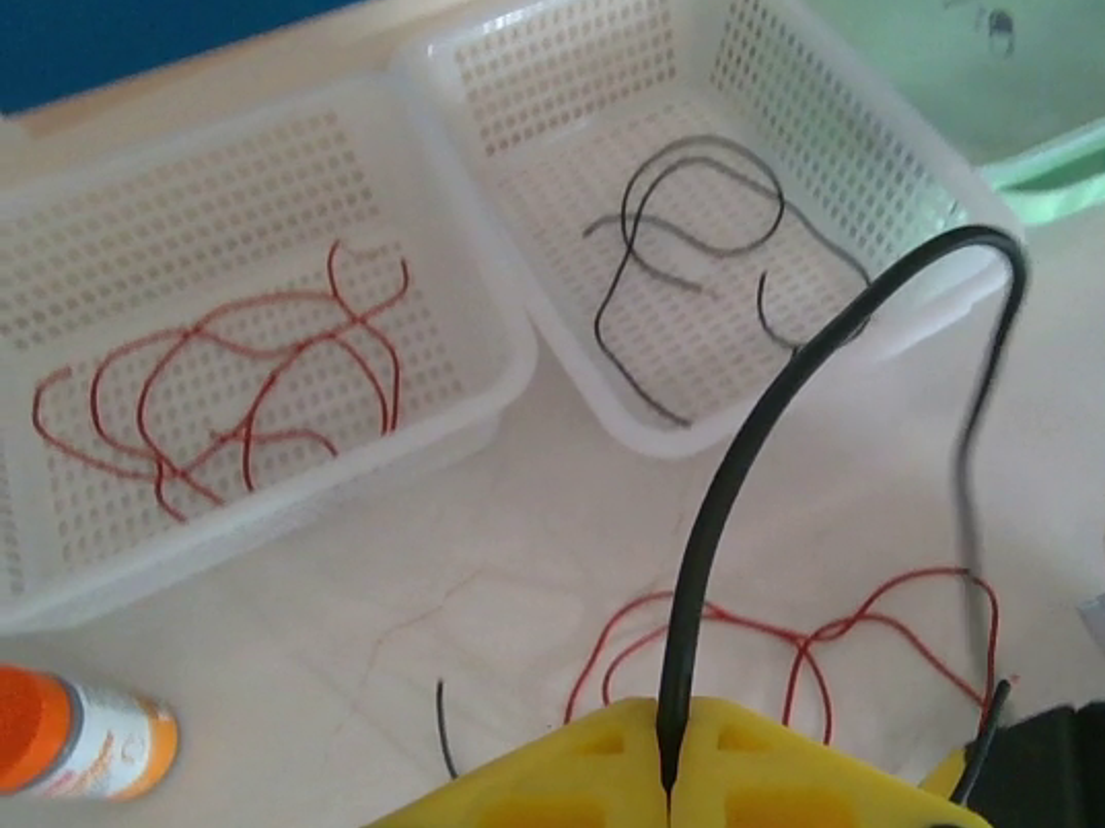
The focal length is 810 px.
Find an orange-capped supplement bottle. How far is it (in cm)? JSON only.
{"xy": [75, 742], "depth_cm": 35.3}
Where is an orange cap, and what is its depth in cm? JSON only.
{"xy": [33, 701], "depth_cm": 33.9}
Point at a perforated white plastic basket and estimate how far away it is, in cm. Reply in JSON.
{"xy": [120, 250], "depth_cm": 50.7}
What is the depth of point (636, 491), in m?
0.495
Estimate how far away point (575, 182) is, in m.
0.592
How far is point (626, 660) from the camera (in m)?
0.452
